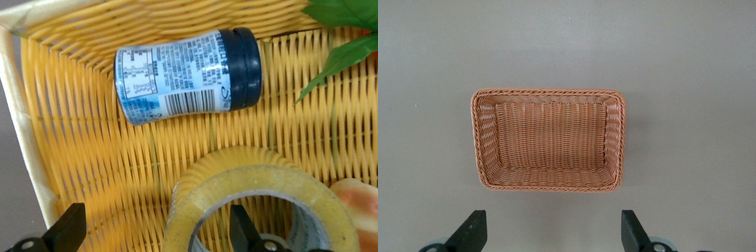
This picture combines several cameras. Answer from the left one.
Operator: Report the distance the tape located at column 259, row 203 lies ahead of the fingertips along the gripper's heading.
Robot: approx. 0.9in
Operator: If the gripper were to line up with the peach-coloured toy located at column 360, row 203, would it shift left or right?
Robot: right
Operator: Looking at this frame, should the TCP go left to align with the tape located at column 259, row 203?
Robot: nope
